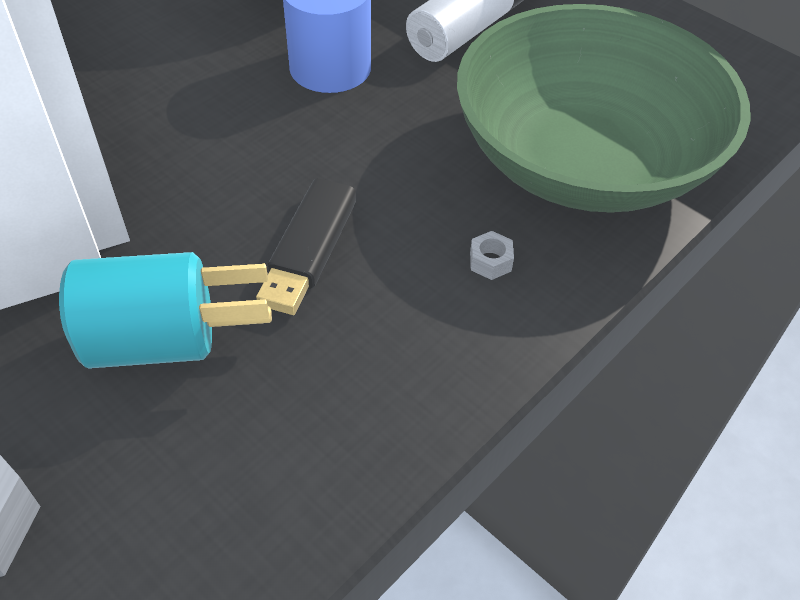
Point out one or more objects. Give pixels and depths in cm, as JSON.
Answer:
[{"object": "USB stick", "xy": [307, 244], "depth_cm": 27.1}, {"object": "plug", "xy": [150, 308], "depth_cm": 22.9}]

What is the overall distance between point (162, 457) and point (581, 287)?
0.134m

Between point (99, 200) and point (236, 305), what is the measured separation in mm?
63

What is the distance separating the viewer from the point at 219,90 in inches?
12.93

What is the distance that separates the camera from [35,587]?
0.697ft

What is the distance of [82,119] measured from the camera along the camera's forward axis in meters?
0.241

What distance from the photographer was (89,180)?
10.12 inches

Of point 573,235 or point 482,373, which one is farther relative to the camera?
point 573,235

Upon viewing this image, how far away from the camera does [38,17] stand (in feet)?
0.704

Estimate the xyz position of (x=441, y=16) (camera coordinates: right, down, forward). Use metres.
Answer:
(0.015, -0.105, 0.326)

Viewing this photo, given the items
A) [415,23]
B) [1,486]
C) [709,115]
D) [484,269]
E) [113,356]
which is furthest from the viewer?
[415,23]

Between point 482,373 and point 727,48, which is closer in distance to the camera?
point 482,373

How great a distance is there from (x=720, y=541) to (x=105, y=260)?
115.0 cm

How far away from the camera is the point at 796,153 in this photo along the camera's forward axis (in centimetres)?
32.8

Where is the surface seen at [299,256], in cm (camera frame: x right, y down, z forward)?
(-3.1, -1.3, 26.8)

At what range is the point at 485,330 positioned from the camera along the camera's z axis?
263mm

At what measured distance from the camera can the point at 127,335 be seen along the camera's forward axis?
23.2 cm

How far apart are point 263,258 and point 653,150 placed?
141 mm
